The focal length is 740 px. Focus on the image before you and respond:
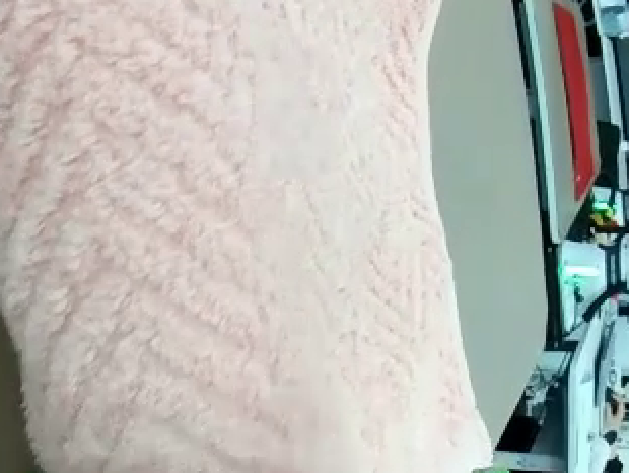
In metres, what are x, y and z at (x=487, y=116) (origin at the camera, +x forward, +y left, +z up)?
(0.574, -0.139, 0.096)

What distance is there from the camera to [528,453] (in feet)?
6.058

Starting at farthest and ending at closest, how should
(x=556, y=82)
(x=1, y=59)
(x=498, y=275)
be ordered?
(x=556, y=82) → (x=498, y=275) → (x=1, y=59)

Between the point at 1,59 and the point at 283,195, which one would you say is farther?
the point at 283,195

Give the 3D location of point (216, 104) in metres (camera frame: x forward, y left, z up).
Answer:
(0.140, 0.019, 0.026)

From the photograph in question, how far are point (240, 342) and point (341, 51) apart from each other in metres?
0.076

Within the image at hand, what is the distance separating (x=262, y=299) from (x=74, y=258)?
38mm

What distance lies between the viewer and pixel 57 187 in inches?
5.04

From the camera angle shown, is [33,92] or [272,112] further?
[272,112]

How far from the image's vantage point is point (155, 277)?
0.439 ft

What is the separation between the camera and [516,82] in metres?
0.697

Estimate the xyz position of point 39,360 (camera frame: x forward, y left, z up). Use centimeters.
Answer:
(13.1, 5.2, -2.3)

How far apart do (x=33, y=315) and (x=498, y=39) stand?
0.583 m

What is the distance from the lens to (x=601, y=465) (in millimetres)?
1869

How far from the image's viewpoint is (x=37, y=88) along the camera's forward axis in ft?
0.410

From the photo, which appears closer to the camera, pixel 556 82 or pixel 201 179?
pixel 201 179

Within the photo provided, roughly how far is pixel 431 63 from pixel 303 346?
0.328 meters

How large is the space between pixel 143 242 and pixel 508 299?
499 mm

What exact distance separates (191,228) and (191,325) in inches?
0.72

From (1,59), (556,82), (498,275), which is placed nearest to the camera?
(1,59)

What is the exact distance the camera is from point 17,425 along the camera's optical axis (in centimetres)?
15.5

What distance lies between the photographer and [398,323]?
0.185 m

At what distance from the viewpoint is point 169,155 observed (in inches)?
5.31
